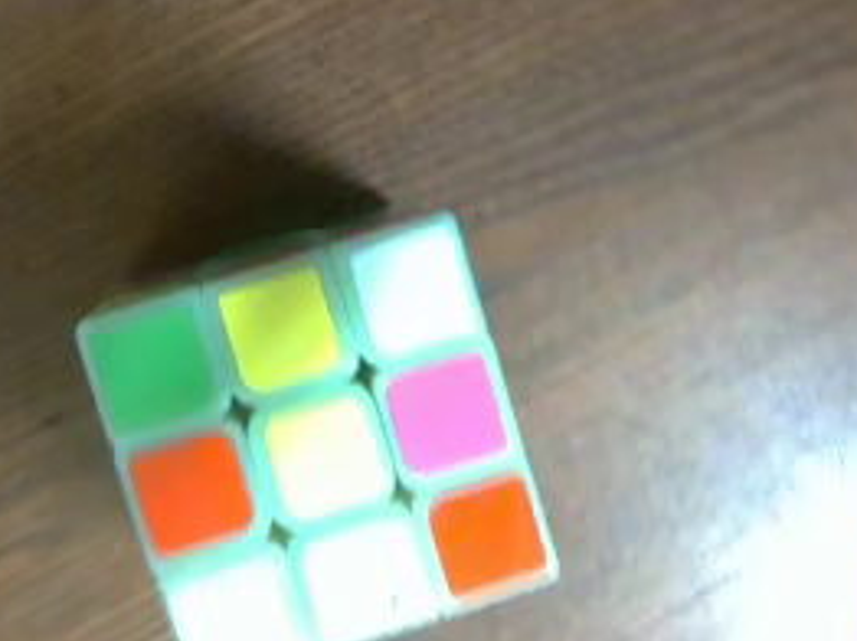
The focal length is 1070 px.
How wide does the colour cube measure (mm)? A rough figure will do. Just the number.
55
Tell me the distance from the viewpoint to the colour cube. [mm] A rough figure will do. Just the number.
150
